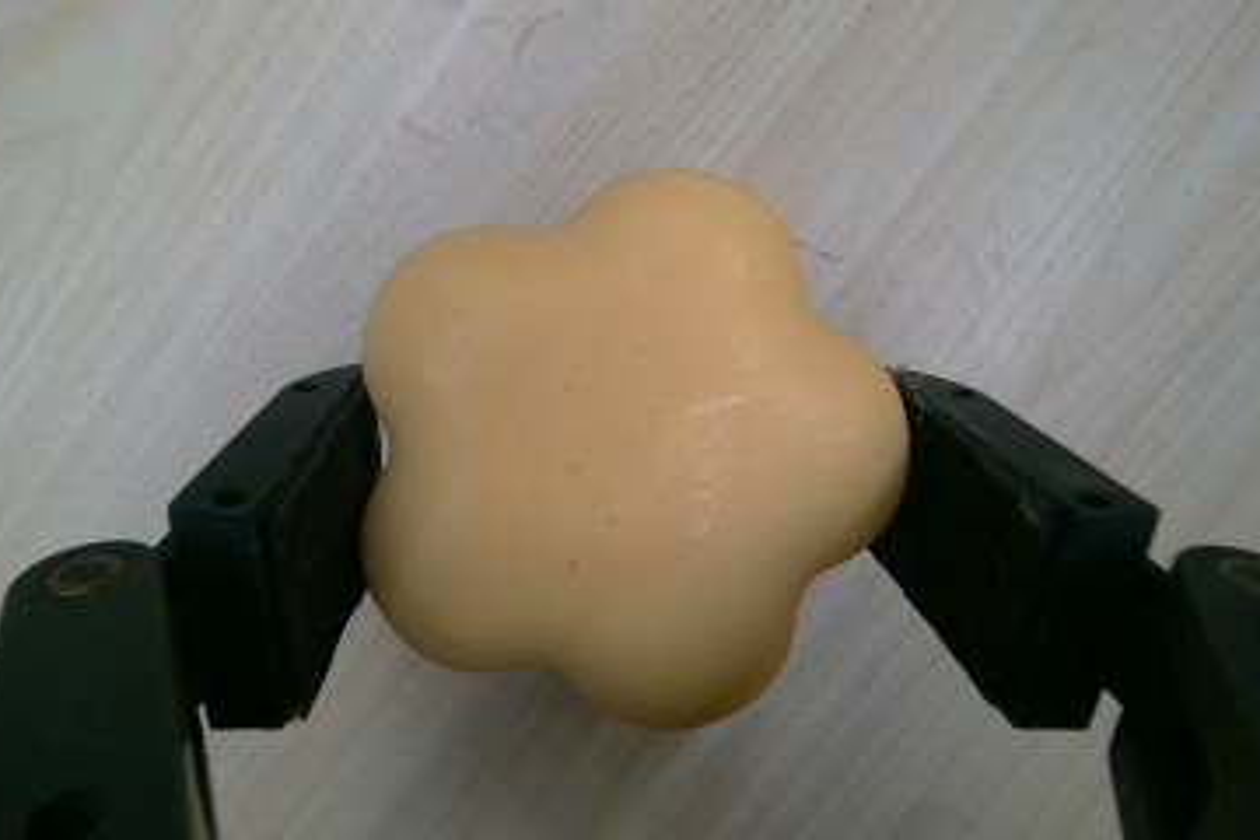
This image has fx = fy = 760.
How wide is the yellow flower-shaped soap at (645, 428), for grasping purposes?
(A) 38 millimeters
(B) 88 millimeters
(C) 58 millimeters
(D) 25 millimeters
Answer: (C) 58 millimeters
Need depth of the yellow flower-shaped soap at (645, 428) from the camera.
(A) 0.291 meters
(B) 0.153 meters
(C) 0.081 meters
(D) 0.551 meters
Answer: (C) 0.081 meters
